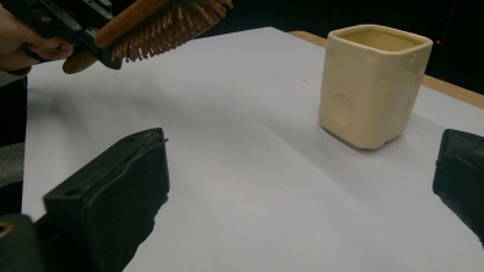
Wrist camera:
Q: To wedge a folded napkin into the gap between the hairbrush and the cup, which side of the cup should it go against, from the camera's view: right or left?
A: Left
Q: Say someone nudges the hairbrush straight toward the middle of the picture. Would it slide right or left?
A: Right
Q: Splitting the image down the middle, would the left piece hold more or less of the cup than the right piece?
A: Less
